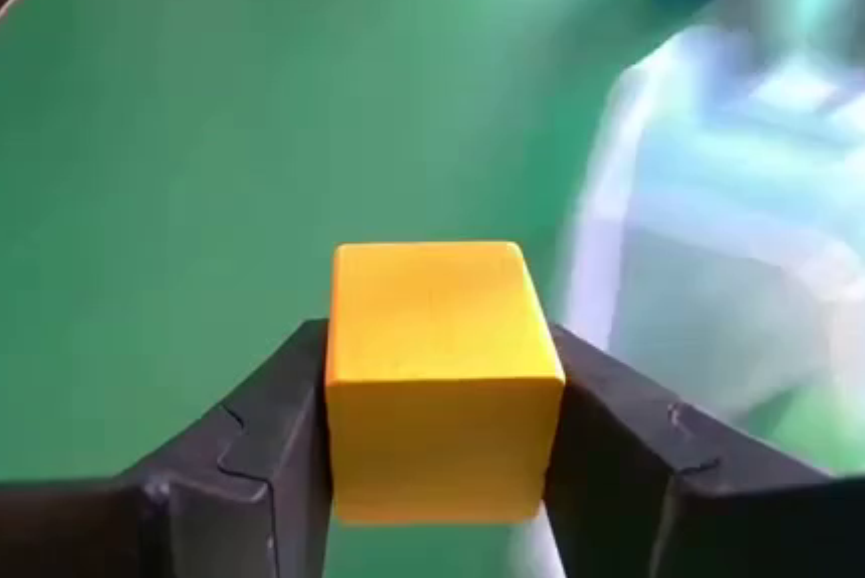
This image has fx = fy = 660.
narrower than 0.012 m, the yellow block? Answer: no
